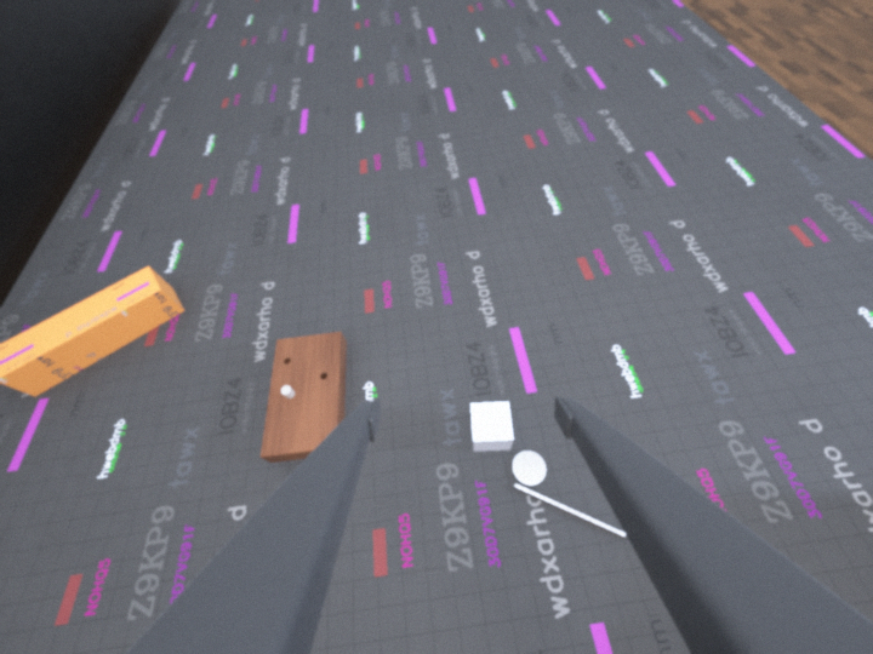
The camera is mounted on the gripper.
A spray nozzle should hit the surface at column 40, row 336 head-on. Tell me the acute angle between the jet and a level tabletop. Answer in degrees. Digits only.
90

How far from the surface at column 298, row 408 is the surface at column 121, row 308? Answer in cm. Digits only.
15.6

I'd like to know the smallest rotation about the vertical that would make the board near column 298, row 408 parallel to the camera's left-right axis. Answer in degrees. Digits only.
84

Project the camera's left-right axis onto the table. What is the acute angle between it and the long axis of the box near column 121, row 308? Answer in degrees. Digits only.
39

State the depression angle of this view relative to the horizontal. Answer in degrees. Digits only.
58

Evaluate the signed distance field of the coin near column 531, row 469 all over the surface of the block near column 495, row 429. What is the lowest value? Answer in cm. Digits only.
0.5

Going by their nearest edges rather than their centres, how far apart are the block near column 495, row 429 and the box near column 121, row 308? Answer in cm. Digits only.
23.8

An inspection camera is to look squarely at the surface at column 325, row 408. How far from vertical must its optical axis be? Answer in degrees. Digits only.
0

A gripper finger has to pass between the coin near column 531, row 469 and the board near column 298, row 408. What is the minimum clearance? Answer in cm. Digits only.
10.1

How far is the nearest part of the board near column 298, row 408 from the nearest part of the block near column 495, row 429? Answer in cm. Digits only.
7.9

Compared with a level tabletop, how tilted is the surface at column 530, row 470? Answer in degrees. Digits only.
0

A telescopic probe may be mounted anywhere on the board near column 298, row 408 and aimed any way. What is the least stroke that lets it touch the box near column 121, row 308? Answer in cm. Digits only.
9.7

